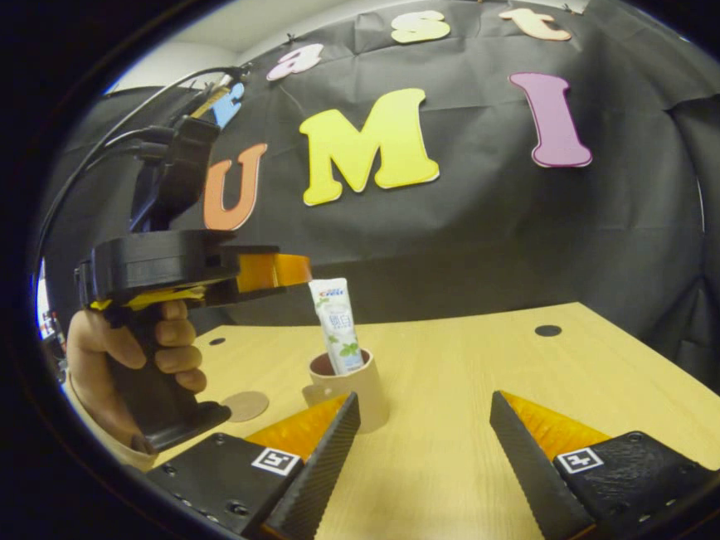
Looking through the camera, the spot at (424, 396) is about 31 cm away.
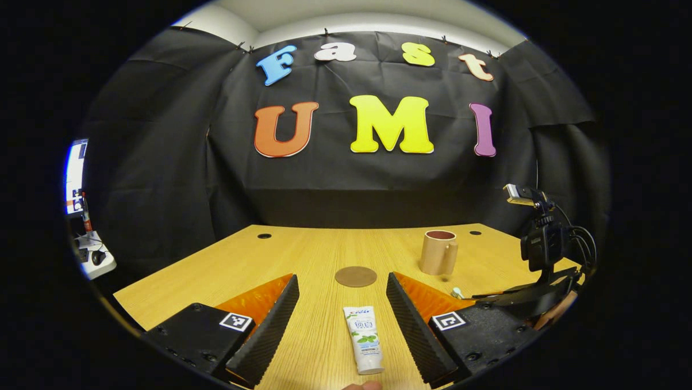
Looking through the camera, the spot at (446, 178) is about 67 cm away.
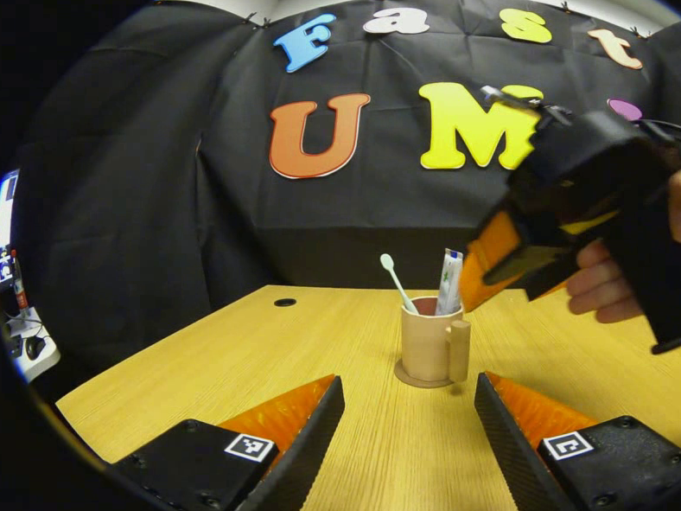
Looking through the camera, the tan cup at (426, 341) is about 27 cm away.
